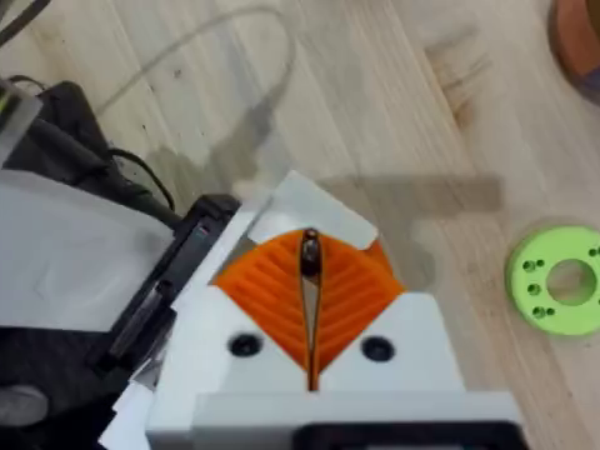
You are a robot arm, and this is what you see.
Q: Is point (x=463, y=120) further back in the scene than the small dark screw at (x=310, y=254)? Format: JSON
A: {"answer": true}
Q: How far is point (x=70, y=78) from where the picture was taken? (in cm) Format: JSON
A: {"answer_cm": 40.8}
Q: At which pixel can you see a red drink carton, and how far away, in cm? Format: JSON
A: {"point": null, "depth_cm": null}
